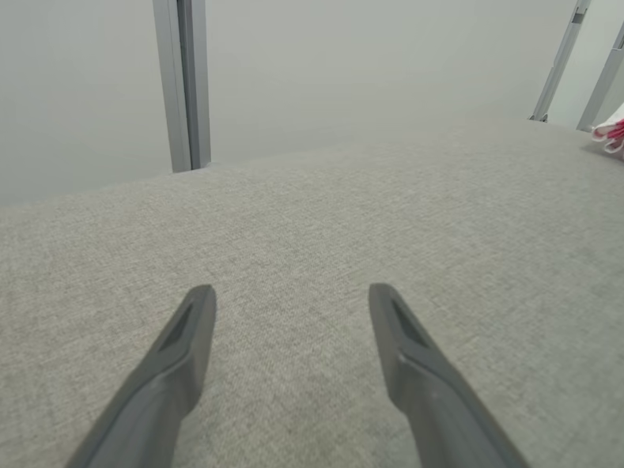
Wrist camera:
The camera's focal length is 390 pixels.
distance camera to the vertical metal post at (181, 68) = 52 centimetres
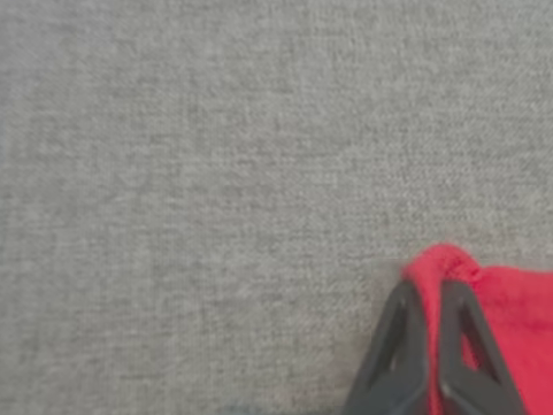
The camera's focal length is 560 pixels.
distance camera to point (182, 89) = 12 centimetres
